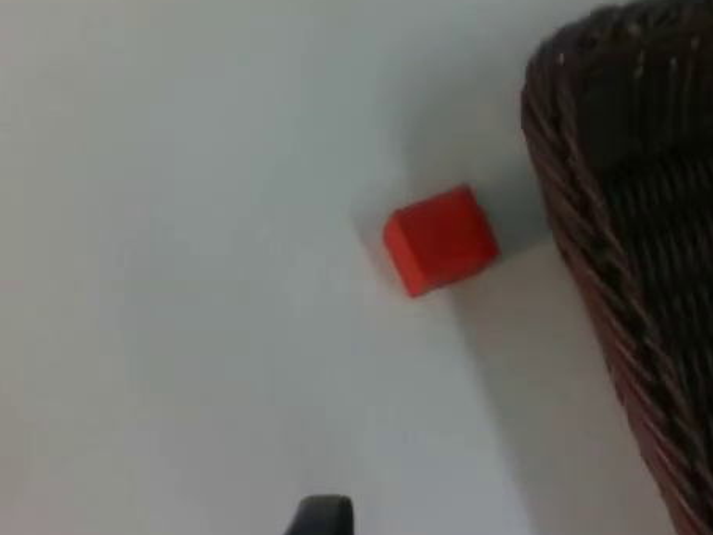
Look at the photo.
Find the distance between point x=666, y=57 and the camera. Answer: 33.4 centimetres
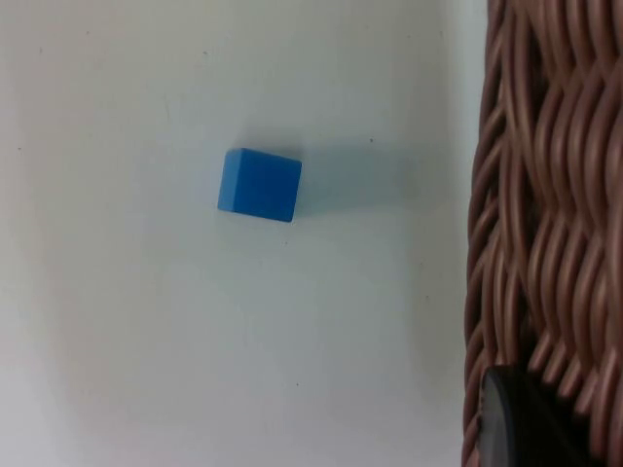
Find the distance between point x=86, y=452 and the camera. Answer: 27.3 centimetres
